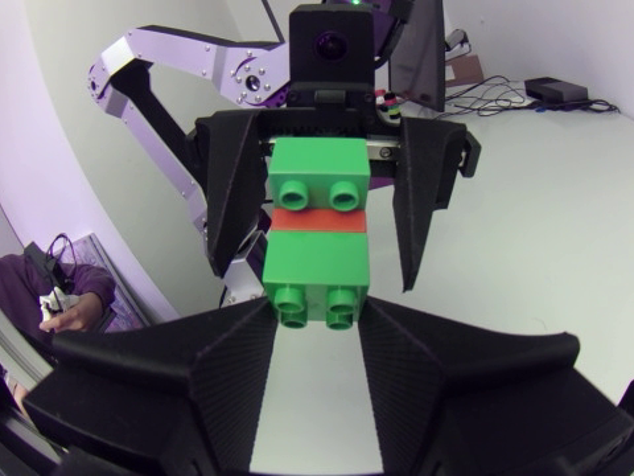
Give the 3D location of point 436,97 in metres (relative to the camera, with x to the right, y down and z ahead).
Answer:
(0.318, -0.371, 0.693)

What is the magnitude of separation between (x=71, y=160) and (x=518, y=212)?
1438mm

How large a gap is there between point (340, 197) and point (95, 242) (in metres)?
1.481

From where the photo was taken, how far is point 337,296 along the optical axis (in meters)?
0.097

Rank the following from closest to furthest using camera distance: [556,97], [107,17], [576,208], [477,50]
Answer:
1. [576,208]
2. [556,97]
3. [107,17]
4. [477,50]

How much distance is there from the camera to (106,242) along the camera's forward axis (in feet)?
3.733

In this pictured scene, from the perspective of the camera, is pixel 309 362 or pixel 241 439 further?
pixel 309 362

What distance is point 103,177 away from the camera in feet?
3.379

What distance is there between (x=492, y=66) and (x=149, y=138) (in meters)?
1.874

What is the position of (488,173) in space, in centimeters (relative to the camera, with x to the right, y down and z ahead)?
(32.0, -11.7, 49.0)

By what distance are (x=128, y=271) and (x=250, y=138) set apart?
1397mm

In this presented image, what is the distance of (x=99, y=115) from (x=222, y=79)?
125.1 cm

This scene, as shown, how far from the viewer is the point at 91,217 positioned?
3.508 ft

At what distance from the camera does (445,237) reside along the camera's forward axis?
401mm

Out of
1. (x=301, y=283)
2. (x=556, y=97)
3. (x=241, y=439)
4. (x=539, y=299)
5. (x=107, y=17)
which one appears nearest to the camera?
(x=241, y=439)

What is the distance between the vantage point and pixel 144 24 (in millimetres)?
1225

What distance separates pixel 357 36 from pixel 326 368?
301 mm

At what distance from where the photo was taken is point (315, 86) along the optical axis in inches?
5.74

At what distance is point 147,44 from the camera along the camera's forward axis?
23.9cm

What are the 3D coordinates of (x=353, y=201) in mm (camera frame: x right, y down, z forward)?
(13, -13, 104)

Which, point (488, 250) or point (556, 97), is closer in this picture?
point (488, 250)

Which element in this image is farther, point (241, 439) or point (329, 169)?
point (329, 169)

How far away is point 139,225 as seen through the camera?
3.906 feet
